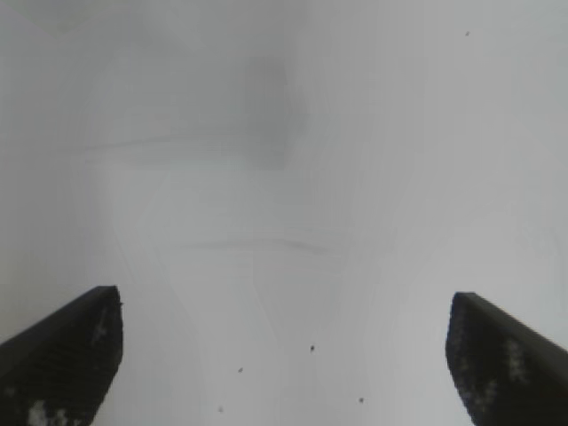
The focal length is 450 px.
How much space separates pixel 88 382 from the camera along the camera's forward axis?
0.338 feet

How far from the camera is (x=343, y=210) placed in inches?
10.46

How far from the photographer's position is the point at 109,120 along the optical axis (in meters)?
0.272

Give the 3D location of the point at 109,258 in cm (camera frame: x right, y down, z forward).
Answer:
(-10.9, 3.4, 28.3)

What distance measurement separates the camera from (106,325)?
0.362 feet

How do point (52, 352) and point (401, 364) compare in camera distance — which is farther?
point (401, 364)

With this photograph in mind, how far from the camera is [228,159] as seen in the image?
0.268m

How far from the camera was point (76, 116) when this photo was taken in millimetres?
272

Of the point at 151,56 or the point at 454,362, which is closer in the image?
the point at 454,362

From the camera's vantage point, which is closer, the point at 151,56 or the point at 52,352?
the point at 52,352

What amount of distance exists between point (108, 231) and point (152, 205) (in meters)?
0.032

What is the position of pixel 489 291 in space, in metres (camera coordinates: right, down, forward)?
(0.116, 0.051, 0.264)

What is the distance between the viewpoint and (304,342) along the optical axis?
0.890ft

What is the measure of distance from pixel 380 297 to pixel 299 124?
0.111 meters

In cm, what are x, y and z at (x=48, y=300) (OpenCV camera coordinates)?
(-14.7, 6.0, 28.3)

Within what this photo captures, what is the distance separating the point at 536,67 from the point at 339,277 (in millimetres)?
163

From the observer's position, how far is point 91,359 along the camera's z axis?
0.104m

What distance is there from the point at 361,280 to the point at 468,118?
0.111 metres

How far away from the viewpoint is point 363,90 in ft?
0.849
